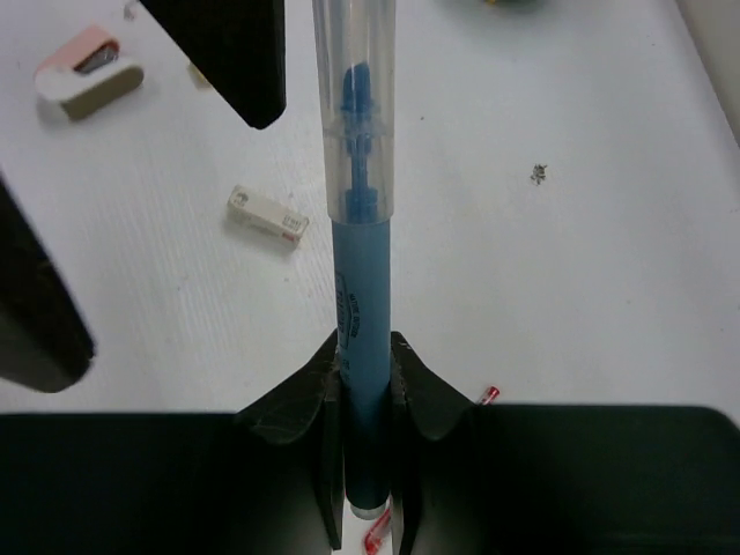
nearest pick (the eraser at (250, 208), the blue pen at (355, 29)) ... The blue pen.
